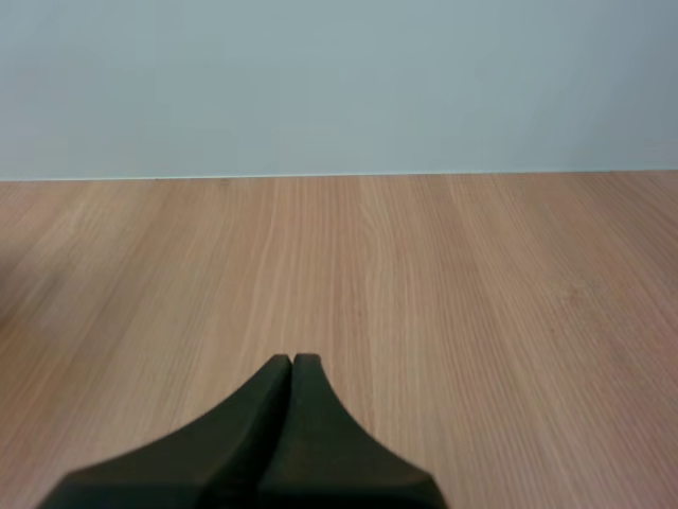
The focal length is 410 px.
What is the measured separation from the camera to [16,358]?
248 millimetres

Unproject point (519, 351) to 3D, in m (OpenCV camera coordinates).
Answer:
(0.108, 0.056, 0.247)

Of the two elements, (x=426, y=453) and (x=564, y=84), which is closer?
(x=426, y=453)

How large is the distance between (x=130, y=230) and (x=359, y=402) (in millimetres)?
242

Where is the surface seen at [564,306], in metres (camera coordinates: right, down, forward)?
(0.148, 0.032, 0.272)

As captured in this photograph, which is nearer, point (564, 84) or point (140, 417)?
point (140, 417)

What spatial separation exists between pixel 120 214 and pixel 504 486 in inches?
13.78

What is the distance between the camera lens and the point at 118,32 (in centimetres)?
31.6

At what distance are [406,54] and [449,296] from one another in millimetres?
197

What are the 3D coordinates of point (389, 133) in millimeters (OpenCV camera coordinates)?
(43, -114, 373)

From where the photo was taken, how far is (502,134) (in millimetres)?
374

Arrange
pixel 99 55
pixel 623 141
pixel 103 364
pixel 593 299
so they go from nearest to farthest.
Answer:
pixel 103 364 → pixel 593 299 → pixel 99 55 → pixel 623 141

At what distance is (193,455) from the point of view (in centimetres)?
5.8

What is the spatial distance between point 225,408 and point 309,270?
0.225m

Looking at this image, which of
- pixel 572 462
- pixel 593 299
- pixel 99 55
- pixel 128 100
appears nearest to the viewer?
pixel 572 462

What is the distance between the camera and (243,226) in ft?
1.127

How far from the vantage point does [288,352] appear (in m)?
0.249

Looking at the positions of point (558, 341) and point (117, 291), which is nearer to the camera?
point (558, 341)

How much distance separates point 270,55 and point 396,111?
0.115 m

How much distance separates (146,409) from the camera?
0.222 metres

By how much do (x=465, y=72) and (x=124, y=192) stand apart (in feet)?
1.065

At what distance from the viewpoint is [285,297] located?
0.928 feet

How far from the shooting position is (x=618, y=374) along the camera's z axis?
23.3cm
